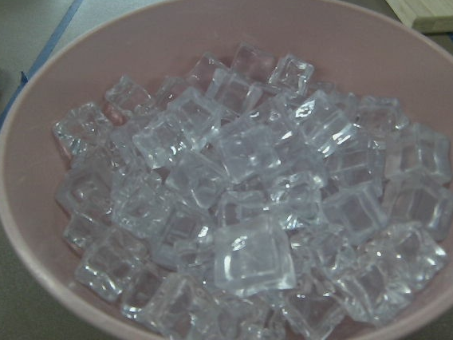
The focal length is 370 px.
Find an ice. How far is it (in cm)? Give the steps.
Position in the image: (254, 262)
Opposite edges: (214, 263), (289, 249)
Size in pixels = sqrt((289 - 214)^2 + (263 - 249)^2) = 76 px
Actual size ≈ 2.9 cm
Depth = focal length * actual size / size in pixels = 370 * 2.9 / 76 = 14.1 cm
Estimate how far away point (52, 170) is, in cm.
16.5
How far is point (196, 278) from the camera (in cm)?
13.9
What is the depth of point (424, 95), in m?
0.189
